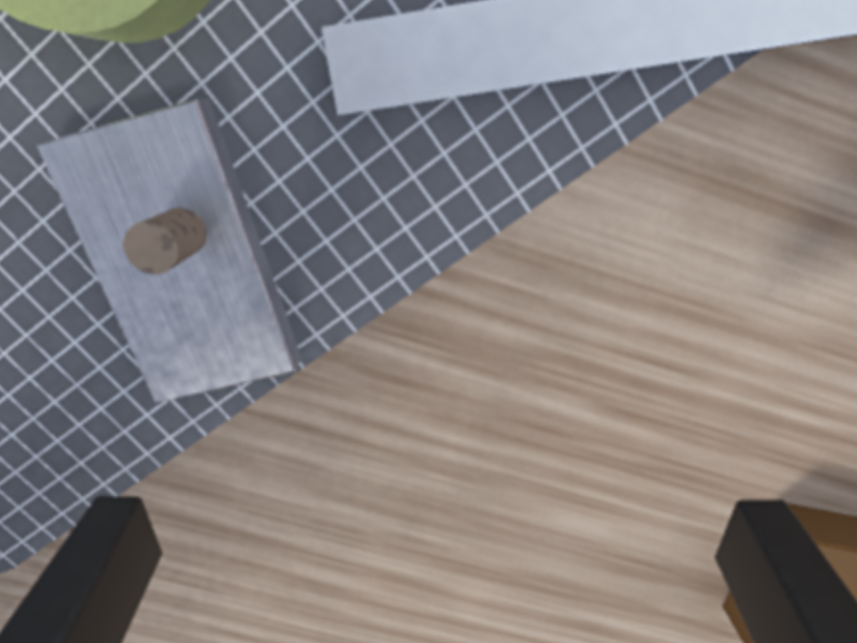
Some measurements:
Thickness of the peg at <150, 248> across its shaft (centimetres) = 1.0
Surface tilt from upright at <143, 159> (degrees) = 90
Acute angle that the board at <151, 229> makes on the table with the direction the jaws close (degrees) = 76
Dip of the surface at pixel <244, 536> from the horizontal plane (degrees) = 0
